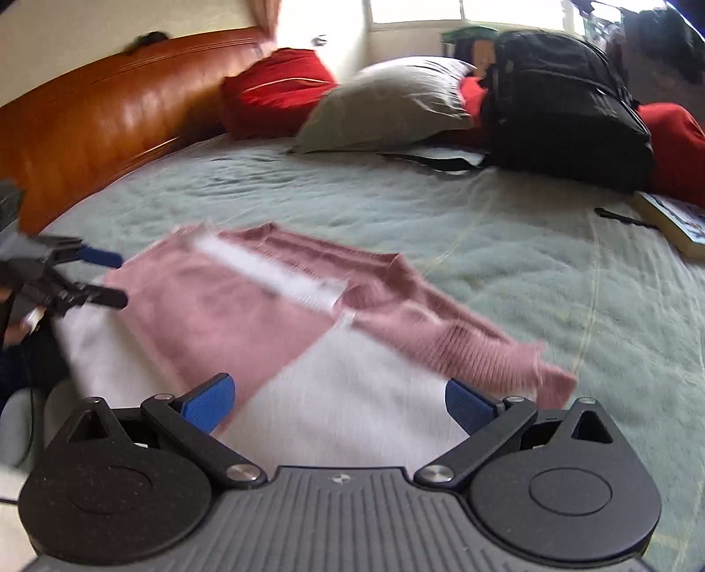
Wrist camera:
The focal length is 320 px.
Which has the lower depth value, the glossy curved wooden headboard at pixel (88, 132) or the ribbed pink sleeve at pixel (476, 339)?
the ribbed pink sleeve

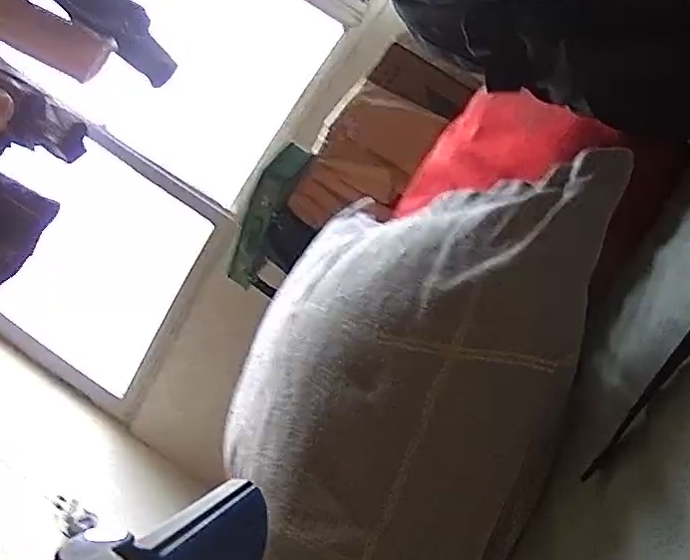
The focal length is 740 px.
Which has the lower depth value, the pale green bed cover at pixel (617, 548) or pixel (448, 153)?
the pale green bed cover at pixel (617, 548)

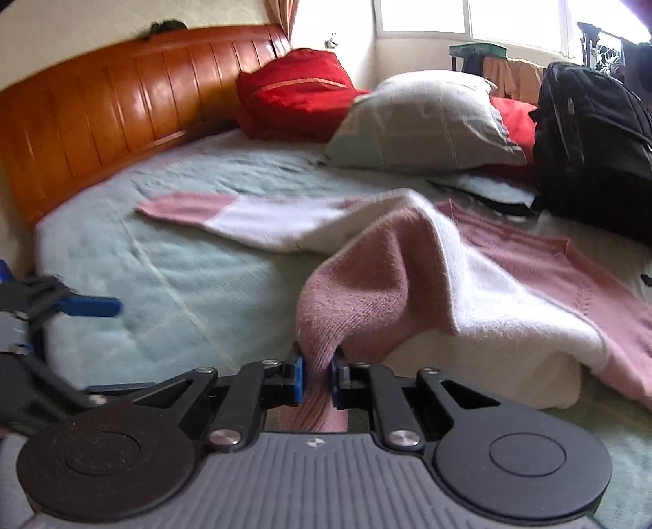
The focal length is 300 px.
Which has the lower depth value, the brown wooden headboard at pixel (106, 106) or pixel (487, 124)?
pixel (487, 124)

